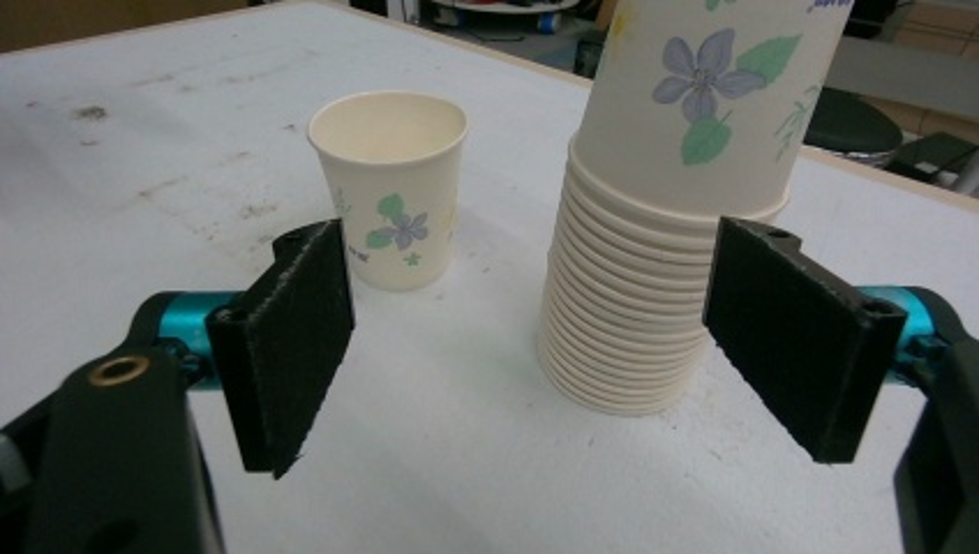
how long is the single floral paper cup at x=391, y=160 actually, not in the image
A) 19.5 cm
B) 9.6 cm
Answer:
B)
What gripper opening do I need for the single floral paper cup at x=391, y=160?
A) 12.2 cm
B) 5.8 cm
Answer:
B)
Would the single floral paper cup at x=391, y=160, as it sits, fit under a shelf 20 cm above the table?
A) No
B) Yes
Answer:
B)
